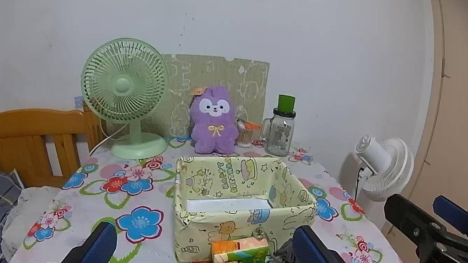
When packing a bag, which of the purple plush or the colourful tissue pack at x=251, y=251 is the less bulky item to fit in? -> The colourful tissue pack.
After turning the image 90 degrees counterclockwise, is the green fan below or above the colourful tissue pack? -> Below.
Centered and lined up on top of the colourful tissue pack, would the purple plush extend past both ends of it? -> Yes.
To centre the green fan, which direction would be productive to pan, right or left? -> Left.
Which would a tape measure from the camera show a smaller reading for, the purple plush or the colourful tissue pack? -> The colourful tissue pack.
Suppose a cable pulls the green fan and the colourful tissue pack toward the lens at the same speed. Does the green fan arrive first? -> No.
